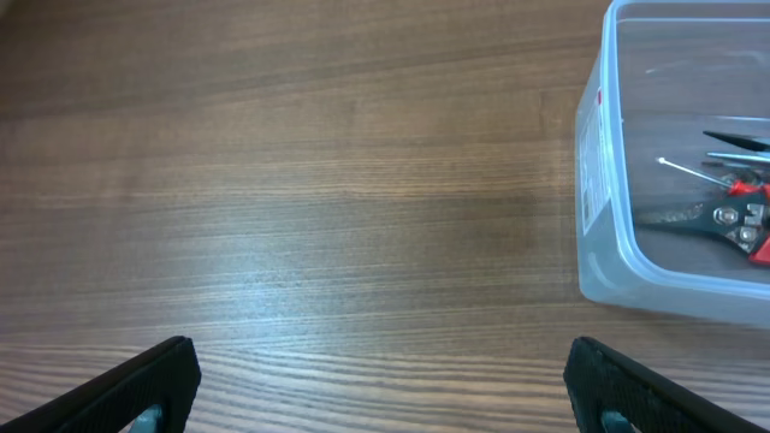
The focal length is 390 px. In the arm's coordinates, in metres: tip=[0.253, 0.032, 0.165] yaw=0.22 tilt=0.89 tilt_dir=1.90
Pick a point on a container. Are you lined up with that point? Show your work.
Container: pixel (603, 229)
Where the gripper would land if it went straight down: (420, 380)
Gap right in the image ≈ 0.107 m
Gap up in the image ≈ 0.075 m
Image right, in the arm's axes = (cos(yaw), sin(yaw)) = (cos(0.22), sin(0.22)) = (0.976, 0.218)
Image up, in the arm's axes = (-sin(yaw), cos(yaw)) = (-0.218, 0.976)
Move = gap right · image right + gap up · image up = 0.107 · (0.976, 0.218) + 0.075 · (-0.218, 0.976) = (0.088, 0.097) m
Goal = tip + move = (0.253, 0.032) + (0.088, 0.097) = (0.341, 0.129) m
Distance to move = √(0.088² + 0.097²) = 0.131 m
Lined up (within 0.02 m)? 0.131 ≥ 0.02, so no
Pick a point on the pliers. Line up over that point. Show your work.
Pliers: pixel (722, 217)
Where the gripper would land if it went straight down: (420, 380)
Gap right in the image ≈ 0.216 m
Gap up in the image ≈ 0.106 m
Image right, in the arm's axes = (cos(yaw), sin(yaw)) = (cos(0.22), sin(0.22)) = (0.976, 0.218)
Image up, in the arm's axes = (-sin(yaw), cos(yaw)) = (-0.218, 0.976)
Move = gap right · image right + gap up · image up = 0.216 · (0.976, 0.218) + 0.106 · (-0.218, 0.976) = (0.188, 0.151) m
Goal = tip + move = (0.253, 0.032) + (0.188, 0.151) = (0.441, 0.183) m
Distance to move = √(0.188² + 0.151²) = 0.241 m
Lined up already (within 0.02 m)? 0.241 ≥ 0.02, so no
